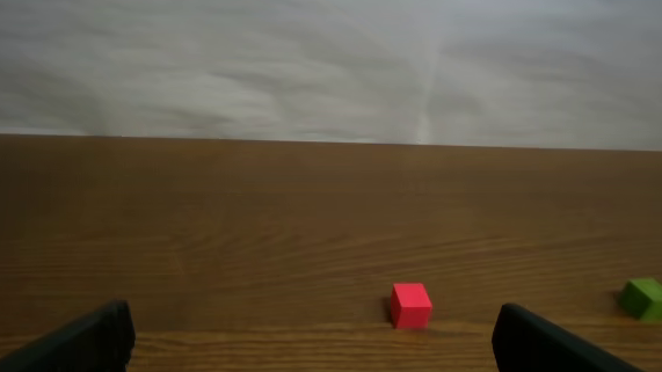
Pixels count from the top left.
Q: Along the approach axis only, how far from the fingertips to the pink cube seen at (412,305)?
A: Ignoring sideways offset, the pink cube seen at (412,305) is ahead of the fingertips along the gripper's pointing direction by 16.2 cm.
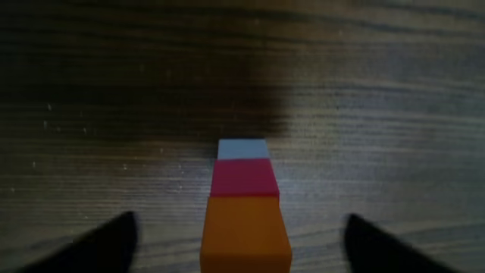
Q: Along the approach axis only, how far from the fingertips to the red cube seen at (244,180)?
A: Ignoring sideways offset, the red cube seen at (244,180) is ahead of the fingertips along the gripper's pointing direction by 1.1 cm.
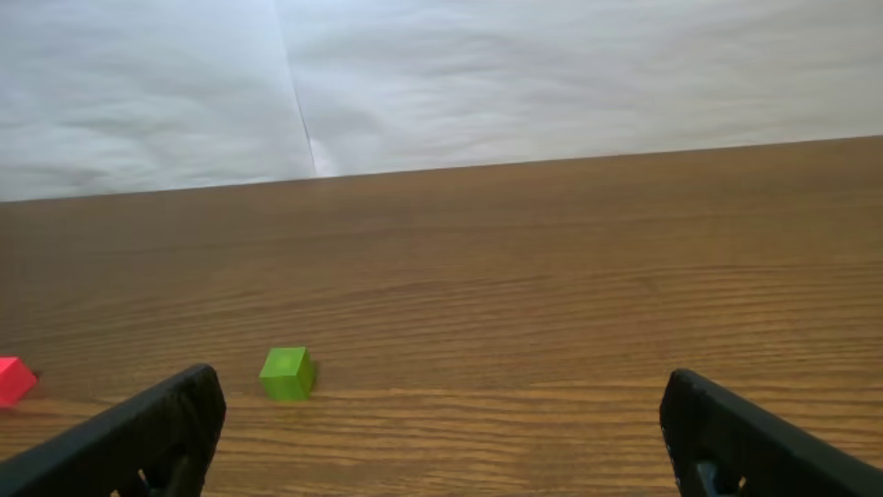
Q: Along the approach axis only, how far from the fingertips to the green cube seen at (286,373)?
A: Ignoring sideways offset, the green cube seen at (286,373) is ahead of the fingertips along the gripper's pointing direction by 13.4 cm.
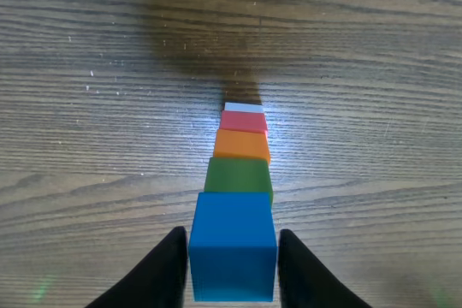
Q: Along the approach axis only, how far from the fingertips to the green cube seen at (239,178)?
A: Ignoring sideways offset, the green cube seen at (239,178) is ahead of the fingertips along the gripper's pointing direction by 2.8 cm.
